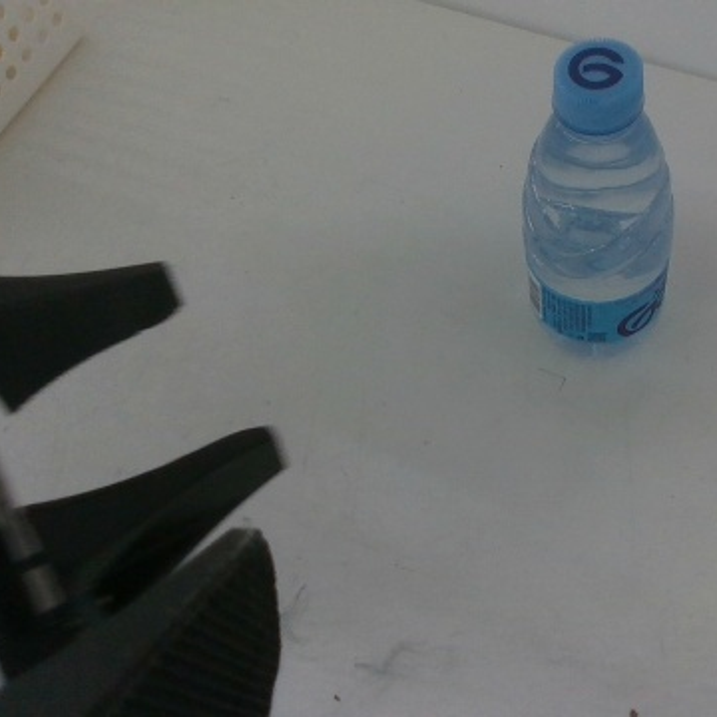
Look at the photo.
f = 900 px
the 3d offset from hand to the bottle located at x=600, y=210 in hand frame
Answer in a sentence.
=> I'd say 33 mm to the right, 6 mm up and 255 mm forward.
